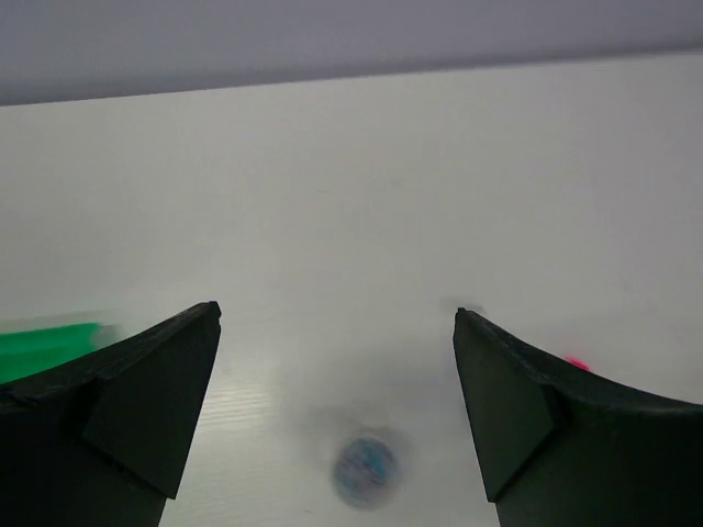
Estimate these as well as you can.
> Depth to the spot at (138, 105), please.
approximately 48.2 cm
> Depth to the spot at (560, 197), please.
approximately 50.0 cm
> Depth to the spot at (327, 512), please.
approximately 38.9 cm
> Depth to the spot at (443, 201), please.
approximately 48.5 cm
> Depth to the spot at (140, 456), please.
approximately 9.6 cm
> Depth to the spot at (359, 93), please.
approximately 51.2 cm
